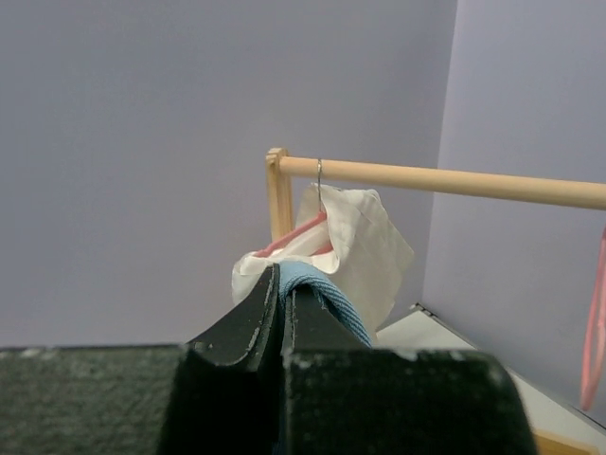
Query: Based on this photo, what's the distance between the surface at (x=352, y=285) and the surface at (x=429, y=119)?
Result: 49.2cm.
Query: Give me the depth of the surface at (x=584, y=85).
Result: 65.0cm.
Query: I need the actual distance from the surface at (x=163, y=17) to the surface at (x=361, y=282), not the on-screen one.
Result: 50.7cm.
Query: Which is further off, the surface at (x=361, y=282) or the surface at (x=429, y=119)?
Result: The surface at (x=429, y=119).
